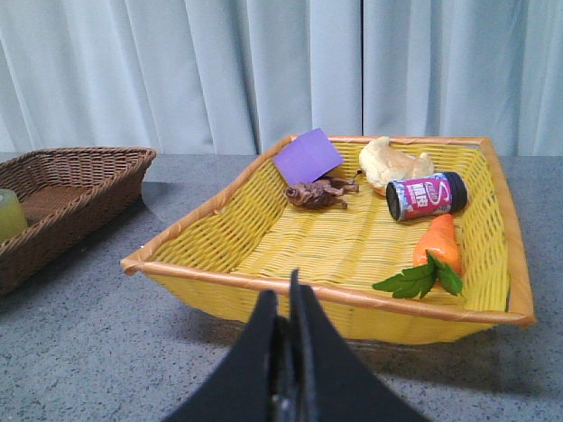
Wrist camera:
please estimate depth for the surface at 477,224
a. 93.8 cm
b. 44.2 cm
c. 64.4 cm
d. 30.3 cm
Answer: b
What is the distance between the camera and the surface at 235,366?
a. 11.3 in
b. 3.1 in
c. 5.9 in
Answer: b
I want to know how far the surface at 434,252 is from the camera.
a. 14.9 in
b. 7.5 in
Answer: a
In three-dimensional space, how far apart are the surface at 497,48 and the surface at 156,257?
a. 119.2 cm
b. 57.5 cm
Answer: b
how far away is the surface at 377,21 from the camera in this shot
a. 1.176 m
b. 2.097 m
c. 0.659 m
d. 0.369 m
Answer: c
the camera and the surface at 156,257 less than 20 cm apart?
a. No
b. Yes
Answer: a
